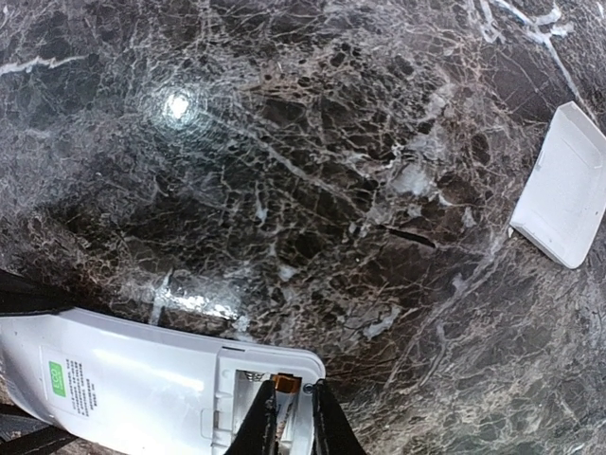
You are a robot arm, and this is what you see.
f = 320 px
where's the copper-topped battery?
it's in the open compartment of the white device, by the gripper tips.
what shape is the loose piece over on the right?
roughly rectangular with rounded corners
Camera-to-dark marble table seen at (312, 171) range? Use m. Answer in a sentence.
The camera is 0.103 meters from the dark marble table seen at (312, 171).
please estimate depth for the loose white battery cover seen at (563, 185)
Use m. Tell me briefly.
It's about 0.091 meters away.
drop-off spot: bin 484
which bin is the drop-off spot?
bin 484
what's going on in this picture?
a black gripper is reaching into the open compartment of a white plastic device on a dark marbled surface, with a loose white piece lying off to the right.
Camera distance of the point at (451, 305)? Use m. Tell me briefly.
About 0.105 meters.
